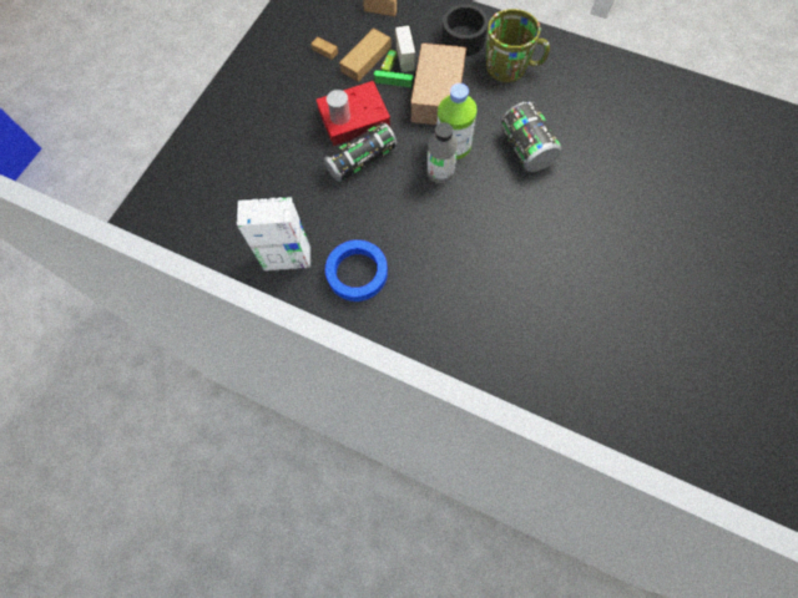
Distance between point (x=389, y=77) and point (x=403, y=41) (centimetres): 7.5 cm
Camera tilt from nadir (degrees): 21 degrees
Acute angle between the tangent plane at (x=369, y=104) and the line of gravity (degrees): 89 degrees
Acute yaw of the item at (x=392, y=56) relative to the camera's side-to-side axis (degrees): 69 degrees
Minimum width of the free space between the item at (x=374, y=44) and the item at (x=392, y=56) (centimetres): 1.0 cm
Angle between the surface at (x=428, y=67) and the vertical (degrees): 90 degrees
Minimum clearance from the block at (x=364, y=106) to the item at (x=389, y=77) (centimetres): 2.3 cm
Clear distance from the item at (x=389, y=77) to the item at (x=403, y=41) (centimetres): 2.5 cm
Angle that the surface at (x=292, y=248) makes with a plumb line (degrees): 0 degrees
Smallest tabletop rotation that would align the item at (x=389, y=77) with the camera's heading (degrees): 76 degrees
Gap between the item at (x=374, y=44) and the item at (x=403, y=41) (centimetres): 1.2 cm
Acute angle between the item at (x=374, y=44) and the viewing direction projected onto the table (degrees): 40 degrees
